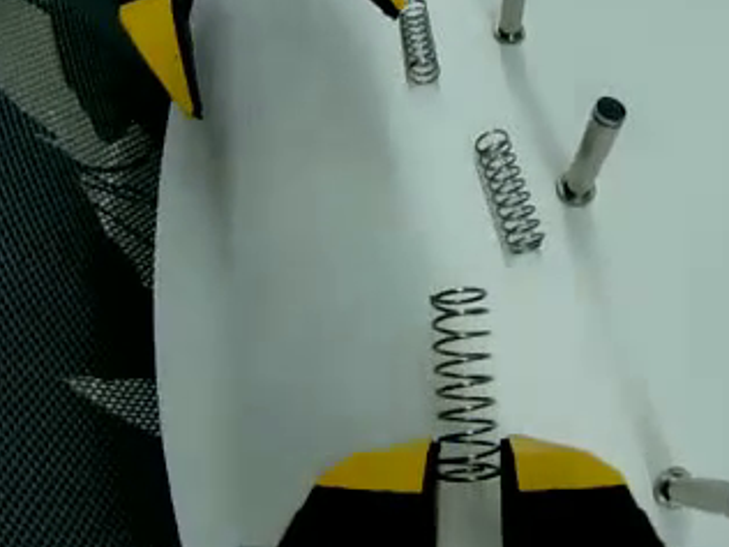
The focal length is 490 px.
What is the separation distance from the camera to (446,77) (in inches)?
8.58

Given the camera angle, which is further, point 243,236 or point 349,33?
point 349,33

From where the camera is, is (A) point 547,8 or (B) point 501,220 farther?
(A) point 547,8

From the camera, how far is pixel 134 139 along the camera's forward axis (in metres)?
0.842

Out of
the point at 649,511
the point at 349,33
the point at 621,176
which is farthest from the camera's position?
the point at 349,33

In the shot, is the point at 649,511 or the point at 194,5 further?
the point at 194,5

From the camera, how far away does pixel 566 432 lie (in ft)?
0.527

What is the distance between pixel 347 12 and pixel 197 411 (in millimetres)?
216

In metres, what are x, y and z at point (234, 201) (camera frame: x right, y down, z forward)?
(-0.060, -0.031, 0.215)

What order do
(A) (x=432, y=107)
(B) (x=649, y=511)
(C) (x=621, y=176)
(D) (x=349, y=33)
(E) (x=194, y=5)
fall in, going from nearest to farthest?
(B) (x=649, y=511) < (C) (x=621, y=176) < (A) (x=432, y=107) < (D) (x=349, y=33) < (E) (x=194, y=5)

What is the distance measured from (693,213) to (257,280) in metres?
0.191

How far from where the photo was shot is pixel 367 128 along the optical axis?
0.215 meters

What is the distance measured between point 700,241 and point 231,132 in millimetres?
224

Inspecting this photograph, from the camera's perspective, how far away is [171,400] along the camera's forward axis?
0.191 metres

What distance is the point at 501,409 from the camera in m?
0.168

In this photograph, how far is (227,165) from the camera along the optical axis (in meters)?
0.222

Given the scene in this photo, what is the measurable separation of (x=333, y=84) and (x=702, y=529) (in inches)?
10.22

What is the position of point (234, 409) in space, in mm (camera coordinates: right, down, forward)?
(-54, 55, 185)

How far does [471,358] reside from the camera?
0.175m

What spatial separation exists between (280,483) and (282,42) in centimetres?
21.6

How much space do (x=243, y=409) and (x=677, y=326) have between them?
0.574ft

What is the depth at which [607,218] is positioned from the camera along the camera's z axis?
182 millimetres

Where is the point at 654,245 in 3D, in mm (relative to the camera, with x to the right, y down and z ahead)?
(119, -9, 175)
